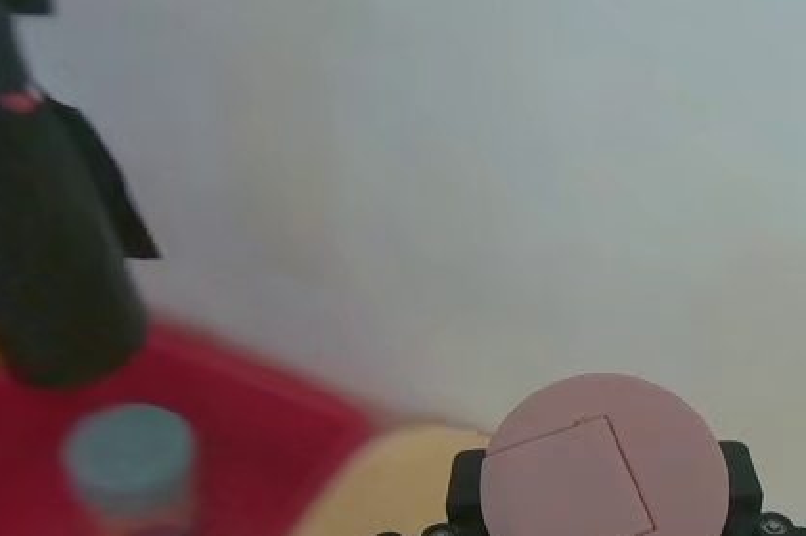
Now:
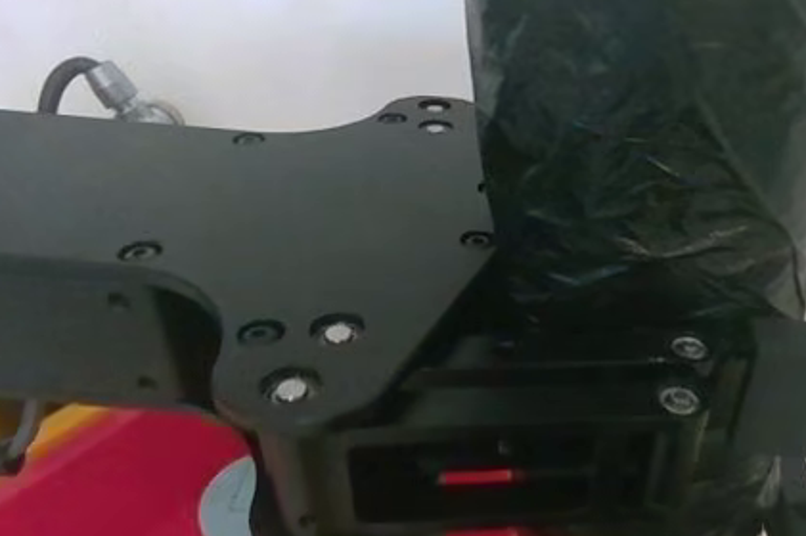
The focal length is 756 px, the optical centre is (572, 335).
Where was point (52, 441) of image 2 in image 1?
out of view
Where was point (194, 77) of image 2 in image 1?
out of view
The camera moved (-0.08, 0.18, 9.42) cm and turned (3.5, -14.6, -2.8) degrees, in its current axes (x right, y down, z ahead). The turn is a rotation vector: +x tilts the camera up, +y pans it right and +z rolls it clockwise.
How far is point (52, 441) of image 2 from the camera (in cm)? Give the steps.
Same point in image 1: out of view, so can't triangulate
Depth ~ 29.1 cm
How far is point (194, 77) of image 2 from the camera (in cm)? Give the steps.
Same point in image 1: out of view, so can't triangulate
Depth ~ 34.1 cm
